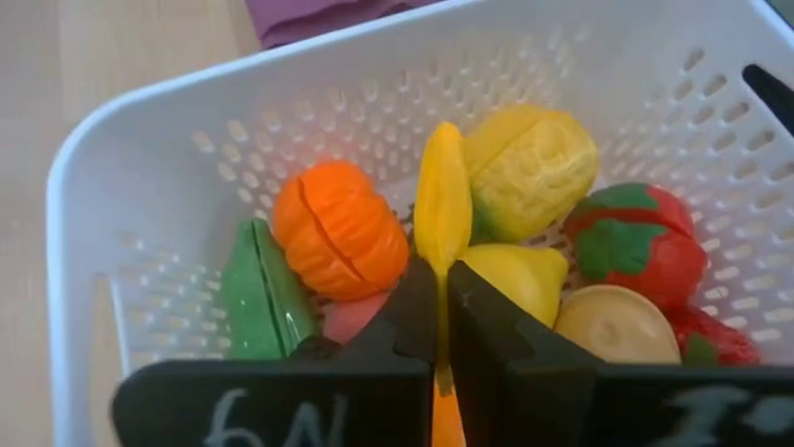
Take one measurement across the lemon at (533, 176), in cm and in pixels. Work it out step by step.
True size ≈ 4.9 cm
Edges: (526, 104), (539, 234)
Size in the image = √((539 - 526)² + (234 - 104)²) = 131 px
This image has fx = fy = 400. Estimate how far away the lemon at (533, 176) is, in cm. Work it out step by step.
Depth = focal length × true size / size in the image = 400 × 4.9 / 131 = 15.0 cm
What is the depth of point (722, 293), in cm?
14.8
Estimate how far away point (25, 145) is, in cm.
19.9
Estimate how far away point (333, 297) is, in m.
0.136
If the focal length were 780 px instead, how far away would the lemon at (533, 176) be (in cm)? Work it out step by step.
Depth = focal length × true size / size in the image = 780 × 4.9 / 131 = 29.2 cm
